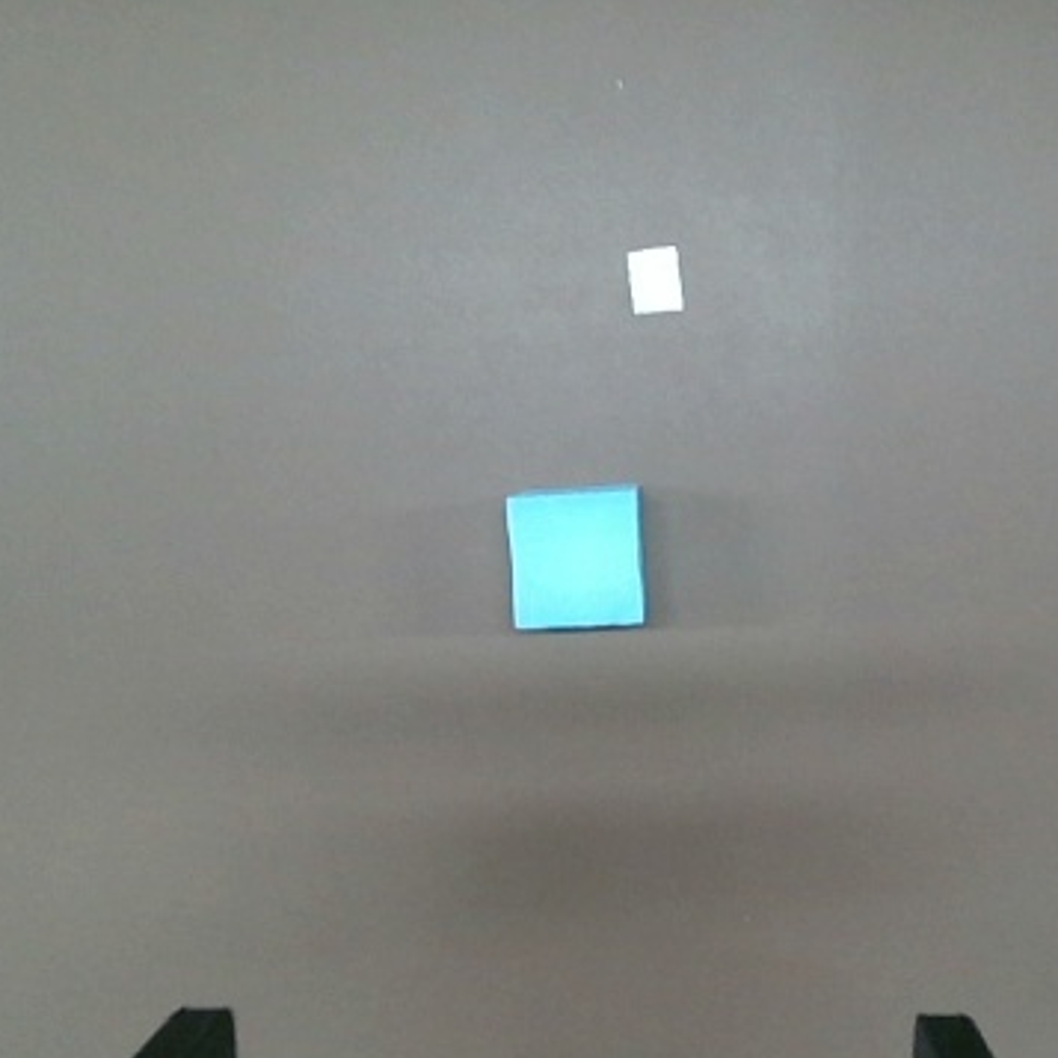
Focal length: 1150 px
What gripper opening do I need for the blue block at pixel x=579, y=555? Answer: about 6 centimeters
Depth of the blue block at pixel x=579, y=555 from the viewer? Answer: about 54 centimeters
